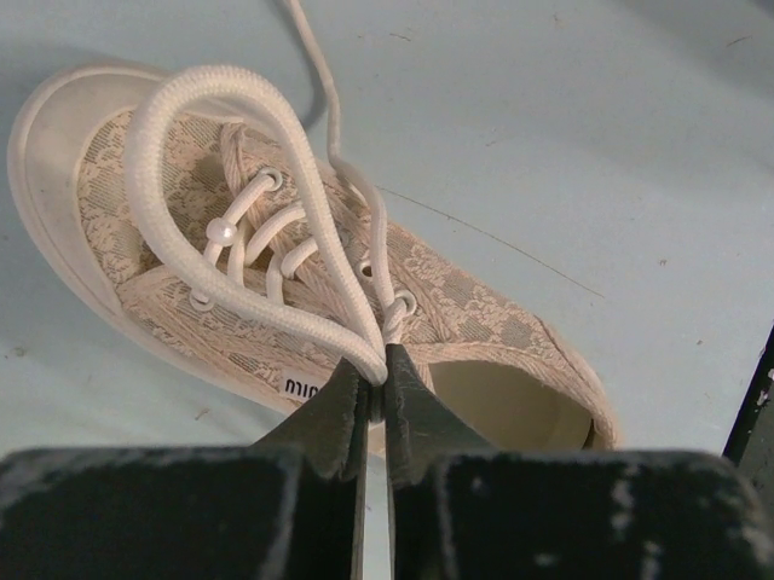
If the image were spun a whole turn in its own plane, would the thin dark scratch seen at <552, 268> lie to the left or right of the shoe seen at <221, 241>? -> right
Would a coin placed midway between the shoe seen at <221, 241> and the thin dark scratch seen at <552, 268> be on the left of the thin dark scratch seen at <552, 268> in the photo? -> yes
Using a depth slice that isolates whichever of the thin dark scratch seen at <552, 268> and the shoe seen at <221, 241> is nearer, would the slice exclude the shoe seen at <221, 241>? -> no
